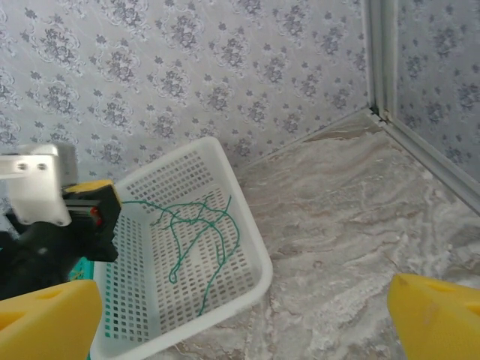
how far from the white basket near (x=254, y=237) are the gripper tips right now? 30.6 cm.
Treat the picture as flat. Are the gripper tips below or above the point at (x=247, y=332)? Above.
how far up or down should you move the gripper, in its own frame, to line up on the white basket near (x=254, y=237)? 16.7 cm down.
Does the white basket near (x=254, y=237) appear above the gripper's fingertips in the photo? Yes.
